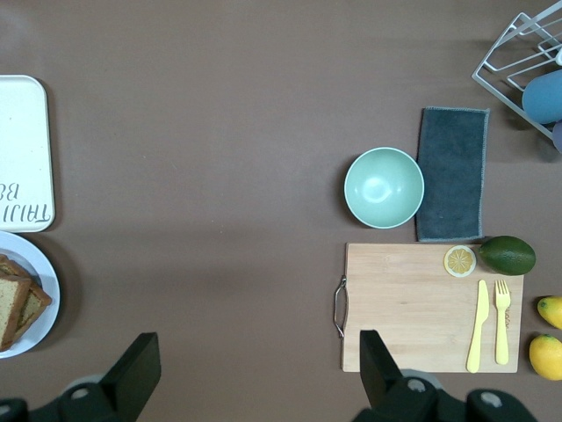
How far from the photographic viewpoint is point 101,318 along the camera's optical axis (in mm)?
606

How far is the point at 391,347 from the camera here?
2.021 ft

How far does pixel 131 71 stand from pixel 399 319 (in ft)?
2.113

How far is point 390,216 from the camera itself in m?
0.581

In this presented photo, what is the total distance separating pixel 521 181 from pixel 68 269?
2.733 ft

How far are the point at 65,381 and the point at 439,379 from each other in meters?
0.687

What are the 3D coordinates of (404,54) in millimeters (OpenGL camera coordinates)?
(214, 279, -596)

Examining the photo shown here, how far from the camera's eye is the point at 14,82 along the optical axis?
0.573 m

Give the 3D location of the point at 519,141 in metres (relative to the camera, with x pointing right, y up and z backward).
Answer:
(0.431, 0.128, -0.613)

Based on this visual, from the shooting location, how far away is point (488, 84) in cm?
60.1

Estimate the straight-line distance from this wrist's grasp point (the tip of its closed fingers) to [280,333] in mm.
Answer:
482

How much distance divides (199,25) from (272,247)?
404 mm

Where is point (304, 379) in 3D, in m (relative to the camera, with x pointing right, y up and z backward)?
(0.039, -0.308, -0.624)

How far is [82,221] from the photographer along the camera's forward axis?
59.5cm

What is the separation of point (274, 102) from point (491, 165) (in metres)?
0.409

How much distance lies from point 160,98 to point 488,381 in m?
0.792

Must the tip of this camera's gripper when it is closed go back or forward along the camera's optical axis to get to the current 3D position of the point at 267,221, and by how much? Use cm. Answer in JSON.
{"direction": "forward", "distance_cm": 44.2}

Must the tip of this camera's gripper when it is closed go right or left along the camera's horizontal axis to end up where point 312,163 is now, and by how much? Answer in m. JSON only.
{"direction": "right", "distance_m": 0.062}

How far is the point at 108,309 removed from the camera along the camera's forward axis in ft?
1.986

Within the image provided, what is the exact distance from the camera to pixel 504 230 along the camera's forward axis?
62.1 cm

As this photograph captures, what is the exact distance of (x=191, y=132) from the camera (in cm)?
59.1

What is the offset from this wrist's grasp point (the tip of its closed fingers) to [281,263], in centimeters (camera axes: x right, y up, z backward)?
(0.8, -3.1, -44.7)

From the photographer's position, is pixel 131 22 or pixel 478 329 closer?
pixel 131 22

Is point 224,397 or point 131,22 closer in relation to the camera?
point 131,22

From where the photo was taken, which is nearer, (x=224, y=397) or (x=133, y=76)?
(x=133, y=76)
